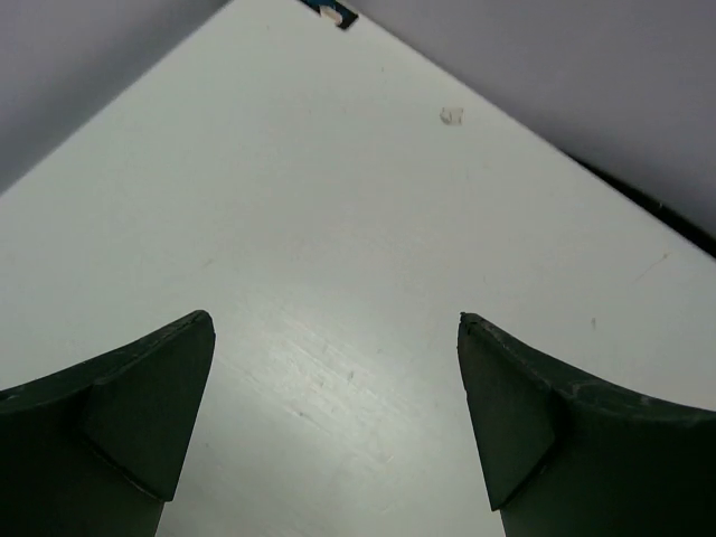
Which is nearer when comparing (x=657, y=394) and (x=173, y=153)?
(x=173, y=153)

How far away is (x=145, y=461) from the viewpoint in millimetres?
101

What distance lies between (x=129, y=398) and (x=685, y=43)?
51.5cm

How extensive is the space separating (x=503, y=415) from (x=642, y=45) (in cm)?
46.1

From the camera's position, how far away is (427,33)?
494 millimetres

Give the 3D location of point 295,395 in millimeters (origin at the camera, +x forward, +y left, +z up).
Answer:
(355, 43, -99)

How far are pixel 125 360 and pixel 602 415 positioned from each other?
9.3 centimetres

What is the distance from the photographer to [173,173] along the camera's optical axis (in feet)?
1.29

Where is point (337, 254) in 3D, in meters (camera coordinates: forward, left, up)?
(0.403, 0.011, 0.017)

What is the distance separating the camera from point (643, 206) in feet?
1.80

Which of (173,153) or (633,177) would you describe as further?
(633,177)

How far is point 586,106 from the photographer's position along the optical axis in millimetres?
481

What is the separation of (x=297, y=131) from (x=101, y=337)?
0.837ft

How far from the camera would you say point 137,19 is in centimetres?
41.8

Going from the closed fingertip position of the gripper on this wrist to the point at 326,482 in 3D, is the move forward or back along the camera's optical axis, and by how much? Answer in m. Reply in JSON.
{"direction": "forward", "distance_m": 0.190}

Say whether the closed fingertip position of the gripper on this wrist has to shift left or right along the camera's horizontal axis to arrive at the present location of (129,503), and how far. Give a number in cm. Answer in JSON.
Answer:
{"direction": "left", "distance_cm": 4.2}

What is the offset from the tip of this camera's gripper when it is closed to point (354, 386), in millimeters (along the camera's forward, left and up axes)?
(219, -9, -79)

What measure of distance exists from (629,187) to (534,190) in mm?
157

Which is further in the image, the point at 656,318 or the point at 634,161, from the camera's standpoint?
the point at 634,161

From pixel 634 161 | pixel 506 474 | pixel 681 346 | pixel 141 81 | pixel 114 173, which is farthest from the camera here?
pixel 634 161

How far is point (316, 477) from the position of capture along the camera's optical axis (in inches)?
13.35

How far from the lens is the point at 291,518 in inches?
12.83

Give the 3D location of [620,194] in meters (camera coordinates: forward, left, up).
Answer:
(0.552, -0.344, 0.100)

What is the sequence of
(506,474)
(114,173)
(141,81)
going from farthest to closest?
(141,81) → (114,173) → (506,474)

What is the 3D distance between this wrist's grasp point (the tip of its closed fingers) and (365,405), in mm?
236

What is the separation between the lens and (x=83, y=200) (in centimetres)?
36.6

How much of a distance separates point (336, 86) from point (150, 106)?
0.608 feet
